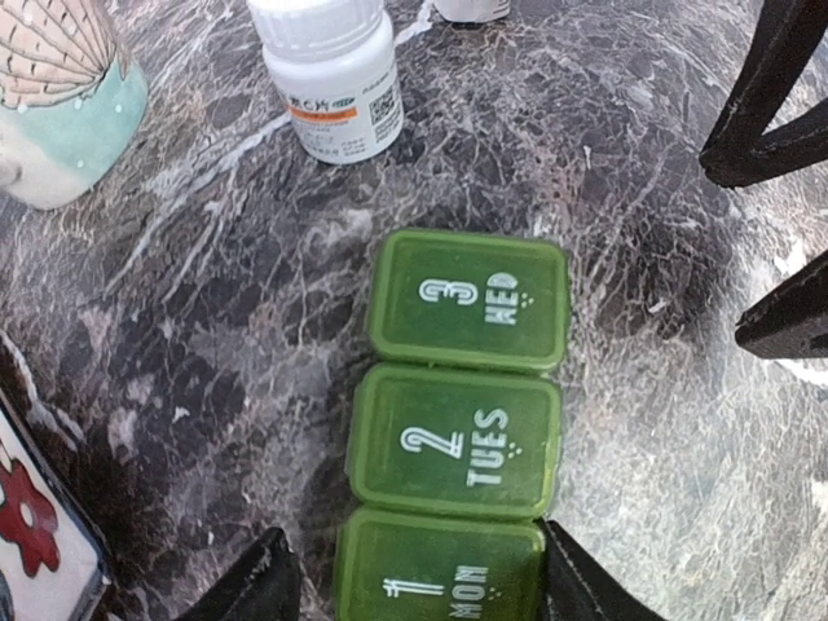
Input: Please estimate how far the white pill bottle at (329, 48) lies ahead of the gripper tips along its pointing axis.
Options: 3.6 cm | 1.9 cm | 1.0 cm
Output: 3.6 cm
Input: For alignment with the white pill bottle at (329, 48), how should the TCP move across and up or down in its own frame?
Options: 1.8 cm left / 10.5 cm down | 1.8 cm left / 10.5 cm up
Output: 1.8 cm left / 10.5 cm up
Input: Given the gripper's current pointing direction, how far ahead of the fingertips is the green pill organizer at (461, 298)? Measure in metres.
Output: 0.020 m
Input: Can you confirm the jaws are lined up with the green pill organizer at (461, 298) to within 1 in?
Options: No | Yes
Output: No
